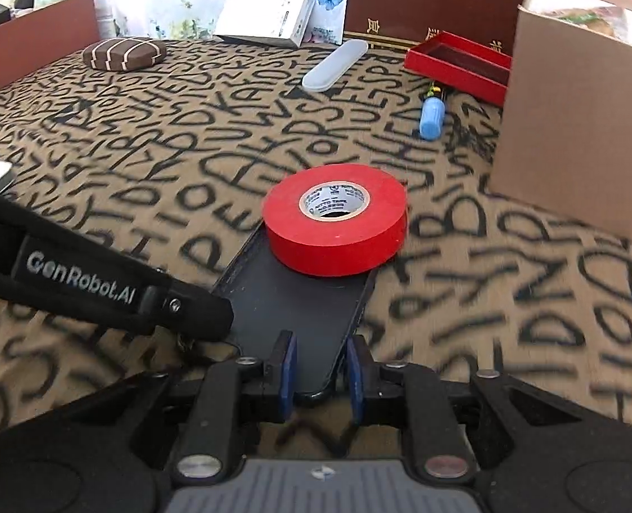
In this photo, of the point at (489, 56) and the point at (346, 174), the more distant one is the point at (489, 56).
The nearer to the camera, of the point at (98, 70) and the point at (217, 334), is the point at (217, 334).
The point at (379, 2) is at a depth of 42.5cm.
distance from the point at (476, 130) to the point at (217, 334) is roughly 24.8cm
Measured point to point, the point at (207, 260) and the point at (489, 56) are 38.0cm apart.
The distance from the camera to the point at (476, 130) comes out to 29.5cm.
